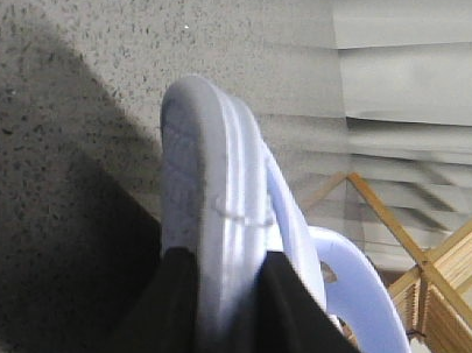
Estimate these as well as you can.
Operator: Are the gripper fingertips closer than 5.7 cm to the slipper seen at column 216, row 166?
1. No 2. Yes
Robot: 2
